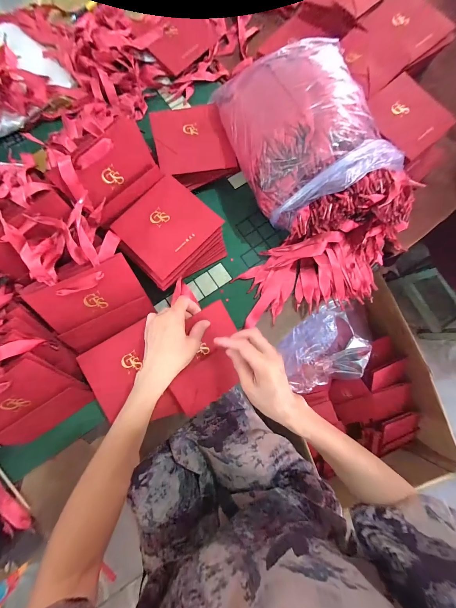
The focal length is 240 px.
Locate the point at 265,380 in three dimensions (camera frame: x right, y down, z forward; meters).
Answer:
(0.049, 0.099, 0.308)

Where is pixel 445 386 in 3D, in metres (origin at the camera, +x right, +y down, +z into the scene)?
(0.827, 0.313, 0.907)

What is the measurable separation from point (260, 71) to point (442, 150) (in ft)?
1.288

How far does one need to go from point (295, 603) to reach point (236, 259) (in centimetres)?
42.6

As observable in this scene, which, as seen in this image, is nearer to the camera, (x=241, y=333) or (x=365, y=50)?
(x=241, y=333)

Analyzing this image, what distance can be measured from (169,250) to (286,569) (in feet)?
1.361

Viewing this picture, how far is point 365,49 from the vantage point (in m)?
0.483

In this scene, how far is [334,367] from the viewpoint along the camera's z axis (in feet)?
2.434

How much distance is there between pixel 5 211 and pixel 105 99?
13.33 inches

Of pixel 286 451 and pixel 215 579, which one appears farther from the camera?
pixel 286 451

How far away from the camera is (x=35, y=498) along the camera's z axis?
376 mm

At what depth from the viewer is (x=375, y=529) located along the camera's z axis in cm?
27.8

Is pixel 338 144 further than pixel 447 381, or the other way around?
pixel 447 381

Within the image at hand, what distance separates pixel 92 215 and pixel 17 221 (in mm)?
94

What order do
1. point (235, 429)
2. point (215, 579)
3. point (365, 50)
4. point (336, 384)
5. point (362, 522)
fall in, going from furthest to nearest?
point (336, 384), point (365, 50), point (235, 429), point (362, 522), point (215, 579)

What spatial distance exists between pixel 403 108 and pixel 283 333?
47.7 centimetres

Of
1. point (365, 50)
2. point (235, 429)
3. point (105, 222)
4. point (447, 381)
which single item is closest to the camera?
point (105, 222)

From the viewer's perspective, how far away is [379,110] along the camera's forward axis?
454 millimetres

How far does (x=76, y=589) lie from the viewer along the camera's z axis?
0.245 meters

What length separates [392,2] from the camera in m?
0.504

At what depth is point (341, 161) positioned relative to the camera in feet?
1.081

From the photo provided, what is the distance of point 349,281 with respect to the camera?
1.364 feet

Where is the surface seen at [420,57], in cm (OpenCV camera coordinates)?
(38.6, -49.3, 47.7)
